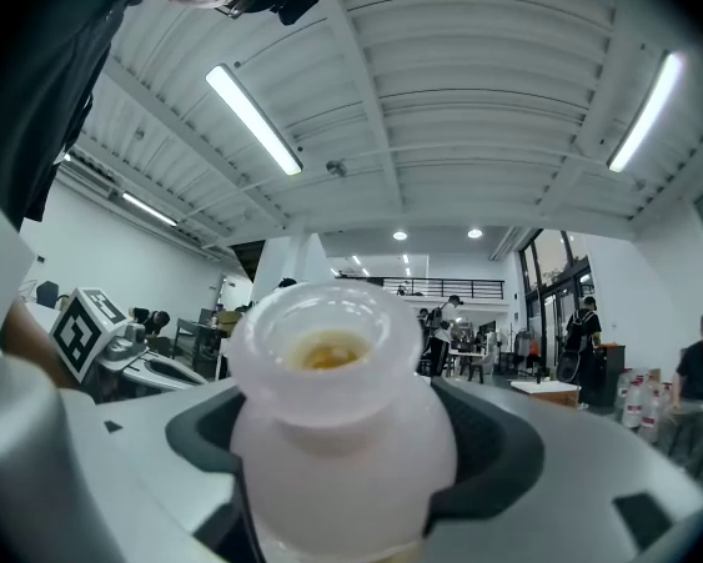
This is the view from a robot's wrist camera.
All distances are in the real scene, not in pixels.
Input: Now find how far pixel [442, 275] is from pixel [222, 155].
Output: ~25.0 feet.
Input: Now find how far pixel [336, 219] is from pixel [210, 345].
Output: ~10.3 feet.
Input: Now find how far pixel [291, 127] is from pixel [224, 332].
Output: ~9.7 feet.
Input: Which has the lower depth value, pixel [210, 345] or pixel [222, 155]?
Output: Pixel [222, 155].
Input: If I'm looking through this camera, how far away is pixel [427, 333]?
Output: ~8.9 feet.
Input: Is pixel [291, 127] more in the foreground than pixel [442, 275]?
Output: Yes.
